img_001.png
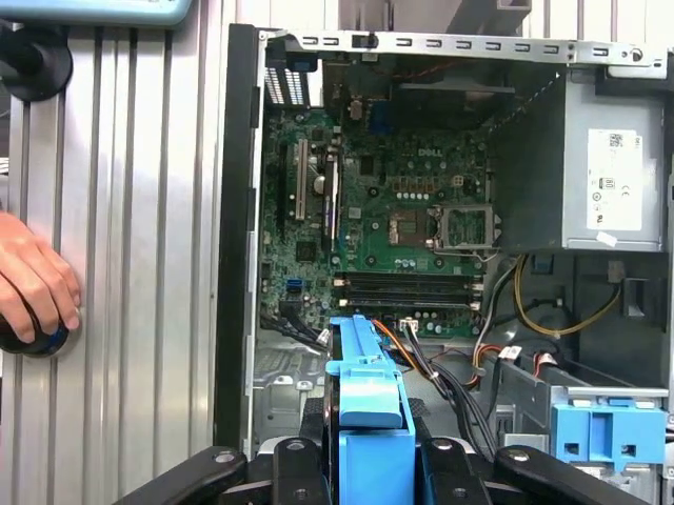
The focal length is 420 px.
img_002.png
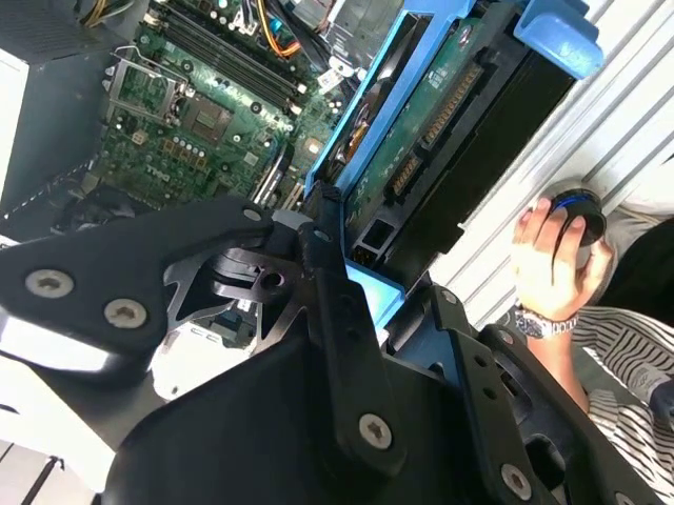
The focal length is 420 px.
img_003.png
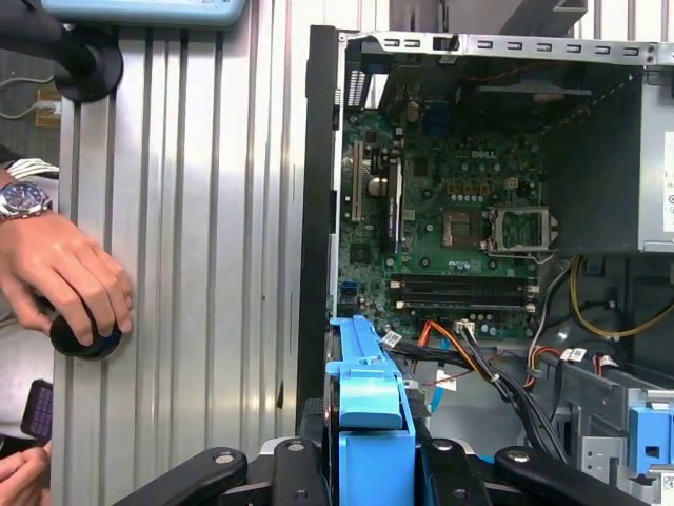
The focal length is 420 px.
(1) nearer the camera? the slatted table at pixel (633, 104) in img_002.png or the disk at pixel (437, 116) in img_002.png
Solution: disk
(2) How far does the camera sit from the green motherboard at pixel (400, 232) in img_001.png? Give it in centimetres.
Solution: 46
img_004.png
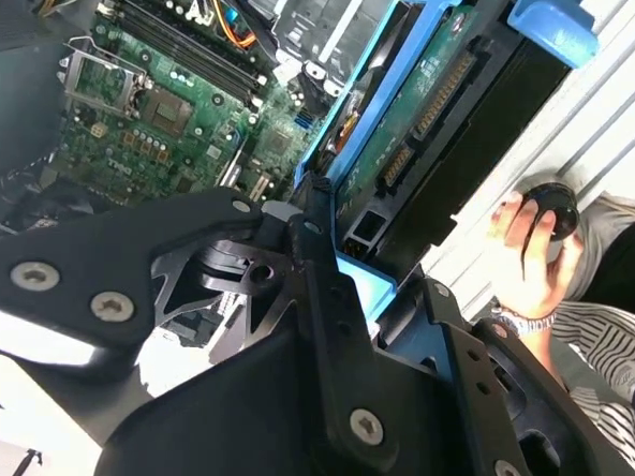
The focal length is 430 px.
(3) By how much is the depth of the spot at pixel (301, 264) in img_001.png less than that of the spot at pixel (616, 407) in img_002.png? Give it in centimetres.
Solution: 19
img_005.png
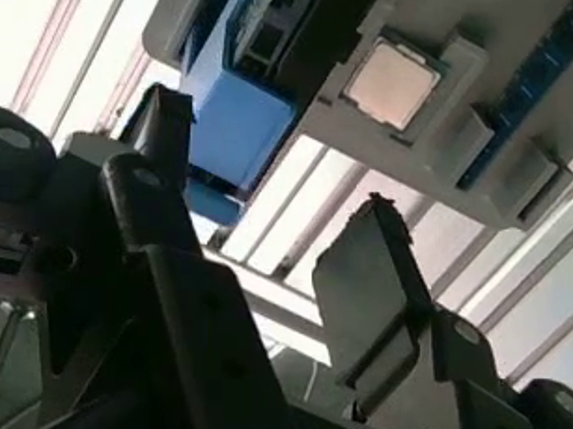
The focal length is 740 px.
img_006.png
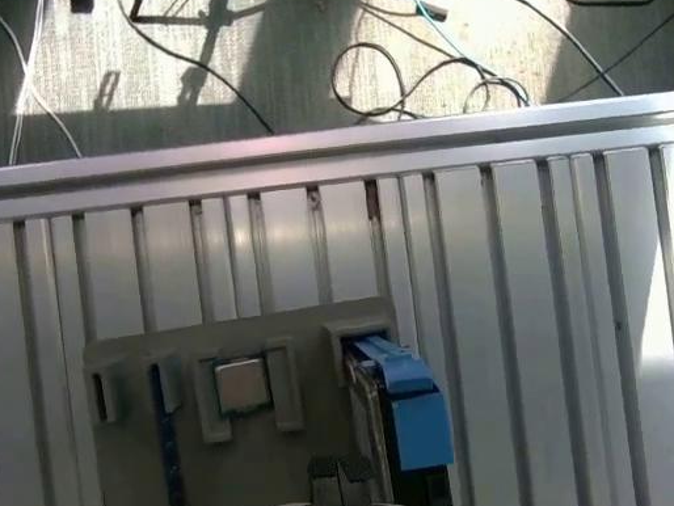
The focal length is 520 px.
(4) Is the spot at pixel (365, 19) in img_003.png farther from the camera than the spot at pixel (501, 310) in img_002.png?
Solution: no
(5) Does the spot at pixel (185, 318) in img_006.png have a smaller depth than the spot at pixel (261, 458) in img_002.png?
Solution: no
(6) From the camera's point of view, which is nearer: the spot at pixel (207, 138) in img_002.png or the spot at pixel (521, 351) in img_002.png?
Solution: spot at pixel (521, 351) in img_002.png
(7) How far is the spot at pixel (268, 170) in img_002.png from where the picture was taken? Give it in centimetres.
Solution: 38
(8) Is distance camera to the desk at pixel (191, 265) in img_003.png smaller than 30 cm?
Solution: no
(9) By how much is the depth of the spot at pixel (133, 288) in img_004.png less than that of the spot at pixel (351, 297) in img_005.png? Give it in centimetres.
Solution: 7
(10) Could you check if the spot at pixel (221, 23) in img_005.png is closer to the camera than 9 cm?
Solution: no
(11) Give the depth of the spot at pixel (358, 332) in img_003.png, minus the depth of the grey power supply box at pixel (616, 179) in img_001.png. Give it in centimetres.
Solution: -13
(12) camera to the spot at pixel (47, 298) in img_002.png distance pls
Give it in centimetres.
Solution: 6
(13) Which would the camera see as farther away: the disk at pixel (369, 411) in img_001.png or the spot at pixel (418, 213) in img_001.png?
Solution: spot at pixel (418, 213) in img_001.png
